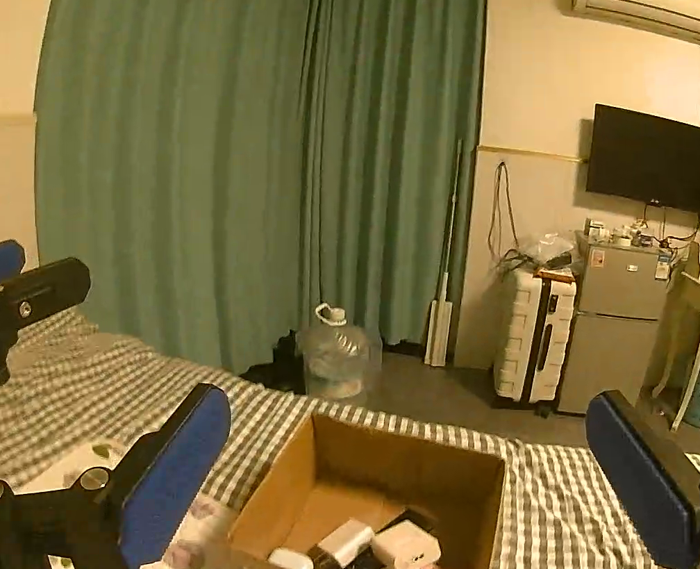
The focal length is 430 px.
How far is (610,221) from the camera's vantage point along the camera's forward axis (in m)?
1.810

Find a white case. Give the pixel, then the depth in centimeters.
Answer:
[291,561], 37.7 centimeters

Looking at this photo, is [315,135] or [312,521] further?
[315,135]

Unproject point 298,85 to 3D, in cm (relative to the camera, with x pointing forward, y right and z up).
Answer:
(210.0, -29.6, 104.5)

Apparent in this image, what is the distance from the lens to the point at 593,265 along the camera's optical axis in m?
1.560

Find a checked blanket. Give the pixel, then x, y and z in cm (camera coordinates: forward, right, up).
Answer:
[119,383], at (65.6, -40.5, -17.2)

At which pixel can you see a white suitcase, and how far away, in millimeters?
[532, 341], 1698 millimeters

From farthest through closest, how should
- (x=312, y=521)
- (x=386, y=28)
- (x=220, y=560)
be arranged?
1. (x=386, y=28)
2. (x=312, y=521)
3. (x=220, y=560)

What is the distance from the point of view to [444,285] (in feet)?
7.389

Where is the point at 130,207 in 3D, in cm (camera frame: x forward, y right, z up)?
(122.5, -70.6, 23.3)

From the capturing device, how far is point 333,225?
237.2cm

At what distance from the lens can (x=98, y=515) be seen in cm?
6.0

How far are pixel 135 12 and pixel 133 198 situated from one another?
596 millimetres

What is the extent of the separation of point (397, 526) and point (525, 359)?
4.984ft

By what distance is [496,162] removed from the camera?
197.9 cm

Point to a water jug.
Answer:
(338,355)

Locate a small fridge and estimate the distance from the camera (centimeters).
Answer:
(616,327), 157.8 centimeters

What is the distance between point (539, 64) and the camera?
69.61 inches

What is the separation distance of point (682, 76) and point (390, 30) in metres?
1.576

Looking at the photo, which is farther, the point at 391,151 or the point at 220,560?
the point at 391,151

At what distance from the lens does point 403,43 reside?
6.590 feet

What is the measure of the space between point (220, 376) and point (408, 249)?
1.664 m

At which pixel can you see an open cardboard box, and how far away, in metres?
(300, 483), 0.455 metres
